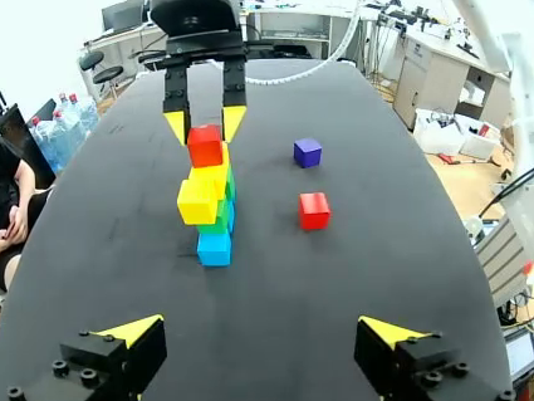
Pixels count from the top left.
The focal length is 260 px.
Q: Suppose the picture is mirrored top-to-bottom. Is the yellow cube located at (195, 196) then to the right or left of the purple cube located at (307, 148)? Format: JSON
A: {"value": "left"}
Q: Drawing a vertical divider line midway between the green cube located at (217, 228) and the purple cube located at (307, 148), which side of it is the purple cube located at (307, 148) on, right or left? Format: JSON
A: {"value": "right"}
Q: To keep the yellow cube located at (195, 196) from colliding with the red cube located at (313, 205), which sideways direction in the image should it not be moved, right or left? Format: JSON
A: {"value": "right"}
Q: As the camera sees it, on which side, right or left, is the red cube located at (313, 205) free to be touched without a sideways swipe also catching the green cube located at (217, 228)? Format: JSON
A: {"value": "right"}
